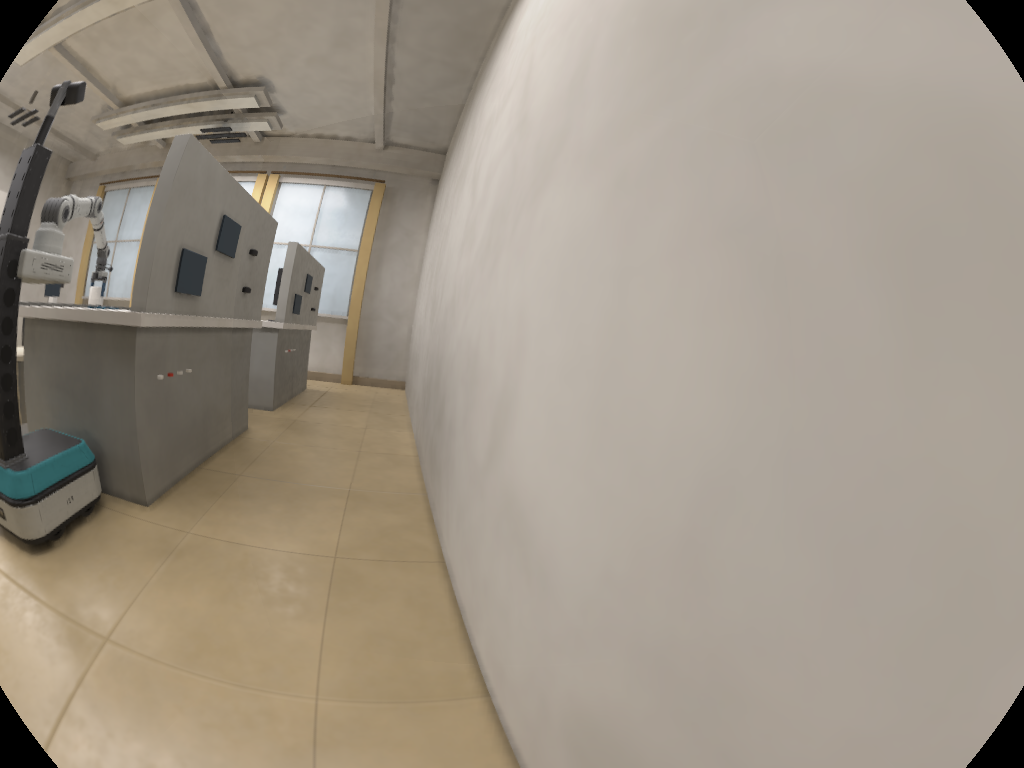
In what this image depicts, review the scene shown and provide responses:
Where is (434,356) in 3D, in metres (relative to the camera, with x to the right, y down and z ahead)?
(-0.433, -0.154, 1.965)

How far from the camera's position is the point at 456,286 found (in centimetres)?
151.9

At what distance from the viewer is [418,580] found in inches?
40.73

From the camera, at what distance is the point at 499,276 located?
87.3 cm

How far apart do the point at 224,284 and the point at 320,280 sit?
2425mm

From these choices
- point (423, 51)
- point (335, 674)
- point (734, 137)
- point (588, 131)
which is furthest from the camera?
point (423, 51)

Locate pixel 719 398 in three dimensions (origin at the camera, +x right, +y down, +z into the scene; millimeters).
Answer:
(160, 11, 245)

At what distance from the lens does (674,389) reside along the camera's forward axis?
0.294 meters

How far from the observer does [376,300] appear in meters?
4.804

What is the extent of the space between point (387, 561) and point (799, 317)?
130.0 cm

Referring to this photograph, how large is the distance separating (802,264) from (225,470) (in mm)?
2131

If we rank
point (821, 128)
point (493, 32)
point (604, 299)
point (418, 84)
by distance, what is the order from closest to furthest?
1. point (821, 128)
2. point (604, 299)
3. point (493, 32)
4. point (418, 84)

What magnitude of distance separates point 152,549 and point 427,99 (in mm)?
4604

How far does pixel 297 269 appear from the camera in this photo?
8.716 ft

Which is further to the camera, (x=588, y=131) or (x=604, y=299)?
(x=588, y=131)

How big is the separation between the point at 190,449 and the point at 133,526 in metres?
0.615

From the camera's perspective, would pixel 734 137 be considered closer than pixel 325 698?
Yes

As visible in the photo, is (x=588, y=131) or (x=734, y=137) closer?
(x=734, y=137)

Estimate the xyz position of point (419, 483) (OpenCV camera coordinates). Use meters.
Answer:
(-0.504, 0.542, 1.858)

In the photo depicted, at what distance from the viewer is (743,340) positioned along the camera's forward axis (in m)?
0.226

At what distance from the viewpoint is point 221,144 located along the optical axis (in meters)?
3.287

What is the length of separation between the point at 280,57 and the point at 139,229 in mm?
3898

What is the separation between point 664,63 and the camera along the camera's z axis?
29.0 cm
